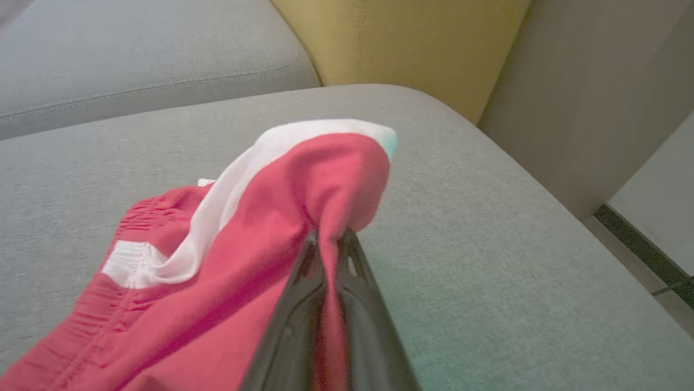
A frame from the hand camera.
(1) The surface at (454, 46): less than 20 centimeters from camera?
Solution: no
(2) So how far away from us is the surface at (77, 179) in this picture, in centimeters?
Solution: From the lens, the surface at (77, 179) is about 21.3 centimeters away.
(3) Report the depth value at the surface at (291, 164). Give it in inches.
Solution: In camera coordinates, the surface at (291, 164) has a depth of 3.9 inches.
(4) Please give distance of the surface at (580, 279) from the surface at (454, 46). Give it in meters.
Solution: The 3D distance between the surface at (580, 279) and the surface at (454, 46) comes to 0.388 meters.
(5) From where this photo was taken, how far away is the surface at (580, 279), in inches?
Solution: Looking through the camera, the surface at (580, 279) is about 7.8 inches away.
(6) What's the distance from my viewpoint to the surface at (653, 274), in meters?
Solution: The range from the camera to the surface at (653, 274) is 0.582 meters.
